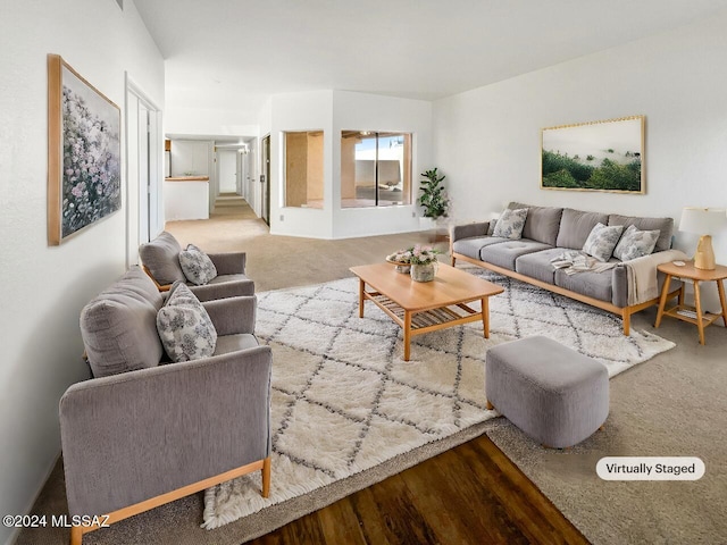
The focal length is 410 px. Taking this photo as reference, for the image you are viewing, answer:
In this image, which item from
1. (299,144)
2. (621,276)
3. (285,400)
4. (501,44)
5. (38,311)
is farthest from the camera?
(299,144)

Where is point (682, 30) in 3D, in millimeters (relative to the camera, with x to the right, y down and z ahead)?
(3007, -2289, 3910)

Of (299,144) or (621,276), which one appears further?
(299,144)

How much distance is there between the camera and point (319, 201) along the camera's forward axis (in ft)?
26.7

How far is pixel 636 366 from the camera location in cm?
287

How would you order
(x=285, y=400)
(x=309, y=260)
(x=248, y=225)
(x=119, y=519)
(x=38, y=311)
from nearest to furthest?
(x=119, y=519) < (x=38, y=311) < (x=285, y=400) < (x=309, y=260) < (x=248, y=225)

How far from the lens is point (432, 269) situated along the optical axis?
11.6 feet

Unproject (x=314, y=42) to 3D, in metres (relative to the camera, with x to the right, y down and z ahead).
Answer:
(-0.56, -2.62, 4.71)

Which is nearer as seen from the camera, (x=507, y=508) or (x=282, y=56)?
(x=507, y=508)

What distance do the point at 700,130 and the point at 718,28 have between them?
843mm

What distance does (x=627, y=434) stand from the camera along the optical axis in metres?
2.12

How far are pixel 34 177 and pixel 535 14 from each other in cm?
407

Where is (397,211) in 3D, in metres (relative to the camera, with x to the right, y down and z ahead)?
(0.68, -1.23, 8.41)

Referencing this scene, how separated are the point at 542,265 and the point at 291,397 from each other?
9.55ft

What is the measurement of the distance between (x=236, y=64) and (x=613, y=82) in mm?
4695

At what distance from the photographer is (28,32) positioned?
5.38 feet

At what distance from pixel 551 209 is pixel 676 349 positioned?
2.44 metres

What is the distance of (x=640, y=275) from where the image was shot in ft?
11.0

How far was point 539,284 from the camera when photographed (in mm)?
4215

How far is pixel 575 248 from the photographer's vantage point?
15.4 ft

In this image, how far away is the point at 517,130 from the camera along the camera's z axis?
602cm

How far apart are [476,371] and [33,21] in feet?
9.49

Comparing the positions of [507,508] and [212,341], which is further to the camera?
[212,341]
